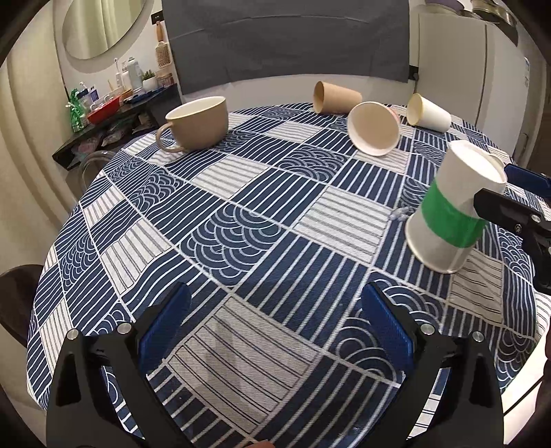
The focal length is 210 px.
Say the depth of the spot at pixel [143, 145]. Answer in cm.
38.5 cm from the camera.
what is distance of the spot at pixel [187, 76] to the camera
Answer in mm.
745 mm from the camera.
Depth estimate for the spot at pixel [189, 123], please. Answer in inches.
Estimated at 10.3 in.
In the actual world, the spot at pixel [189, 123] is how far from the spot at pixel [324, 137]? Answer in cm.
~20.4 cm
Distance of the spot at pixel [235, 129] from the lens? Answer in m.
The spot at pixel [235, 129] sits about 0.356 m away.
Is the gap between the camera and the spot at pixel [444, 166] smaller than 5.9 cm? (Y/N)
N
